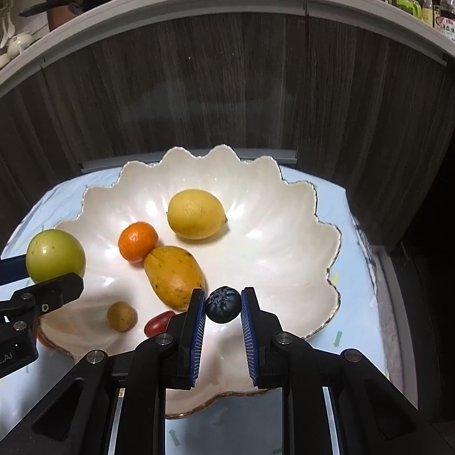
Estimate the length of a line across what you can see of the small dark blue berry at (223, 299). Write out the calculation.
Physical size ≈ 2.0 cm
Endpoints: (223, 286), (223, 323)
Size in pixels = 323 − 286 = 37 px
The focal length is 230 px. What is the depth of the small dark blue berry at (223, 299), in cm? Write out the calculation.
Distance = focal length × physical size / size in pixels = 230 × 2.0 / 37 = 12.4 cm
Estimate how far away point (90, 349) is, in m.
0.156
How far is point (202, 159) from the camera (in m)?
0.284
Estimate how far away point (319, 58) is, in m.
0.311
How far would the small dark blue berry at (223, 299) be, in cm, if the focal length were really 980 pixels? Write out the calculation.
Distance = focal length × physical size / size in pixels = 980 × 2.0 / 37 = 53.0 cm
